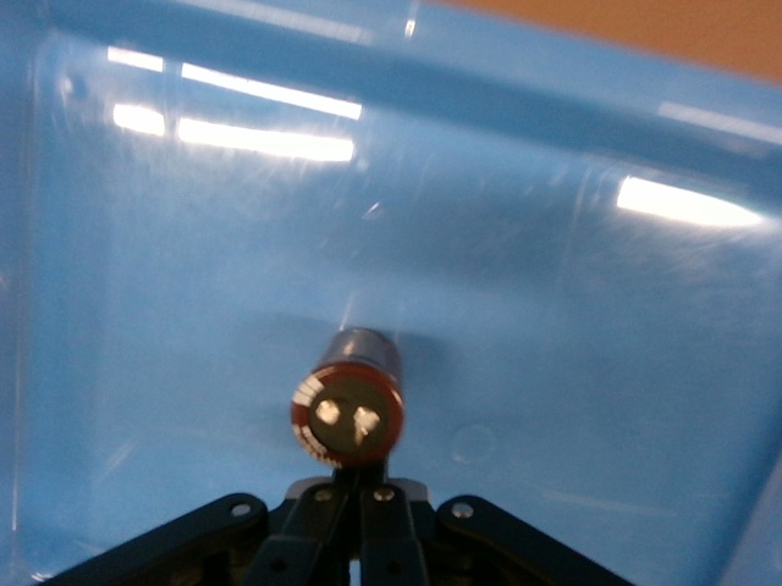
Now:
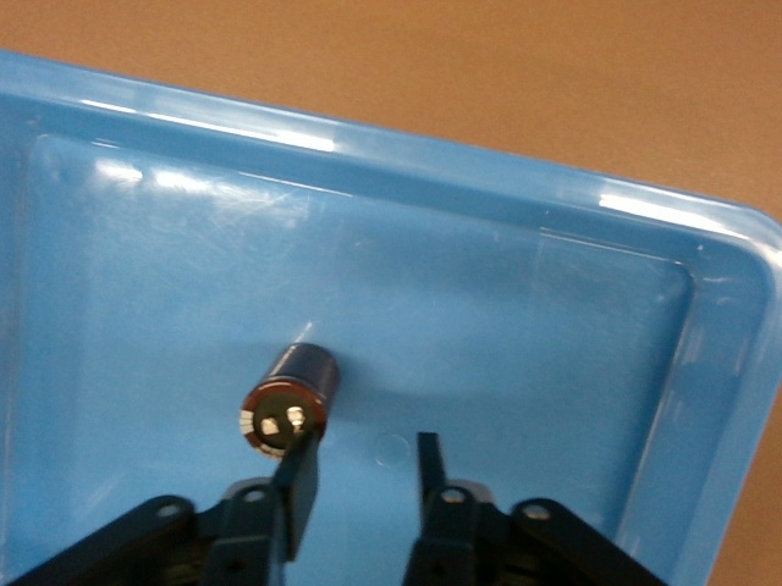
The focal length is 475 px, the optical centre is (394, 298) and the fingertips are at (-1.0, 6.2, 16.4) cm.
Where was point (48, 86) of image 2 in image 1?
out of view
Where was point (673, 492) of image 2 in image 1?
out of view
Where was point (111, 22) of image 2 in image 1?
out of view
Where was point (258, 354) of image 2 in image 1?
[314, 325]
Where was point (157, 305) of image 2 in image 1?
[194, 258]
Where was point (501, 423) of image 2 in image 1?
[604, 416]
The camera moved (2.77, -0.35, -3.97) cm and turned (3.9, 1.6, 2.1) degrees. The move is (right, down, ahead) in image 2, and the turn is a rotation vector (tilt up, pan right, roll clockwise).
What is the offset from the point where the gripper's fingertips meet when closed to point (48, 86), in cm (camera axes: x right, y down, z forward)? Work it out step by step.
Same point in image 1: out of view, so can't triangulate
Depth by eye ≈ 15.7 cm
Right of the camera ≈ -11.6 cm
Down from the camera ≈ -7.1 cm
Offset = (right, down, depth) − fingertips = (-11.6, -7.1, 15.7) − (-1.0, 6.2, 16.4) = (-10.6, -13.3, -0.7) cm
Between the fingers? no
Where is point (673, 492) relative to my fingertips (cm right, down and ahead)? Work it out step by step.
Same point in image 1: out of view, so can't triangulate
Depth by eye ≈ 20.2 cm
Right of the camera ≈ 12.0 cm
Down from the camera ≈ 8.4 cm
Offset = (right, down, depth) − fingertips = (12.0, 8.4, 20.2) − (-1.0, 6.2, 16.4) = (13.0, 2.2, 3.8) cm
Between the fingers? no
